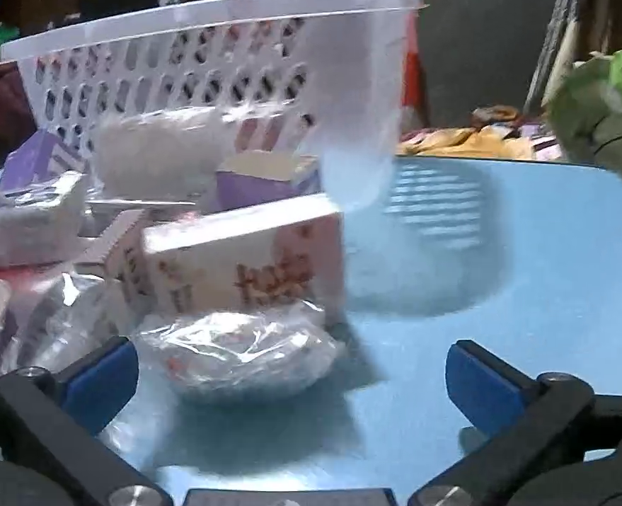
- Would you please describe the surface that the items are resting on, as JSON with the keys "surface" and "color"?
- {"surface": "table", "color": "light blue"}
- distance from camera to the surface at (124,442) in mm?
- 160 mm.
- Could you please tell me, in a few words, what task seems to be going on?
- Picking up small packaged items
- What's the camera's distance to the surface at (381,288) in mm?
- 241 mm.
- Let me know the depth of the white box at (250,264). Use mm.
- 167 mm.
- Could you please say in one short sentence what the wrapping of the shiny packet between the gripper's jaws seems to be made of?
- It seems to be made of clear, crinkly plastic.
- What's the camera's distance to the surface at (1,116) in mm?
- 948 mm.
